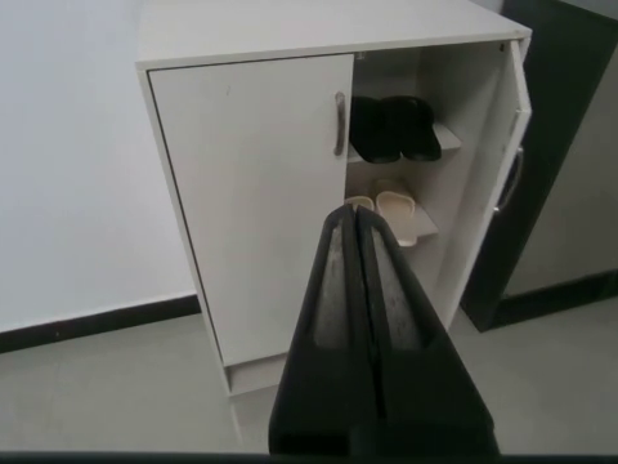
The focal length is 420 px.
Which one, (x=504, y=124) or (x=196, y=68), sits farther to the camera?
(x=504, y=124)

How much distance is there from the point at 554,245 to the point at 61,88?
86.7 centimetres

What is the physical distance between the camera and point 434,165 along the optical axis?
0.72m

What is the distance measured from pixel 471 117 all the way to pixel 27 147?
0.66 metres

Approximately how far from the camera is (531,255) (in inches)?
30.75

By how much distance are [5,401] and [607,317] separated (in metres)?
1.32

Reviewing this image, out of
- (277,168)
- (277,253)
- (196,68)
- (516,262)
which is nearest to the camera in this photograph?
(196,68)

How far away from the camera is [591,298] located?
1.00m

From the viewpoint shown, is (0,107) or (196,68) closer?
(196,68)

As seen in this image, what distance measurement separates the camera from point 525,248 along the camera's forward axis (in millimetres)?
751

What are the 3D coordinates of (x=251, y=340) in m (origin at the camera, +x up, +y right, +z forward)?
(-0.182, -0.096, 0.712)

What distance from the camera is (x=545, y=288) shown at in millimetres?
898

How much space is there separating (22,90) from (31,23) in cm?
9.5

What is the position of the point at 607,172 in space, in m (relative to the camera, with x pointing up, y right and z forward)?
(0.100, 0.498, 0.689)

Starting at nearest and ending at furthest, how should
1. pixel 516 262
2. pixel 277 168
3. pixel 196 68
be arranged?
1. pixel 196 68
2. pixel 277 168
3. pixel 516 262

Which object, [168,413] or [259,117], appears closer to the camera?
[259,117]

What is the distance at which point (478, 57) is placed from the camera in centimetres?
55.3

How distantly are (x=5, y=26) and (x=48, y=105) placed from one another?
4.17 inches

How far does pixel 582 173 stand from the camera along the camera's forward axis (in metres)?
0.67

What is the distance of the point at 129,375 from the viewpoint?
867 millimetres

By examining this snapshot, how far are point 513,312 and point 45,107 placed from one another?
0.96 m

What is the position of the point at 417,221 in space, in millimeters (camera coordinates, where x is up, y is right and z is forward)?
(20, 198, 766)

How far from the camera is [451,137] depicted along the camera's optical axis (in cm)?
64.5
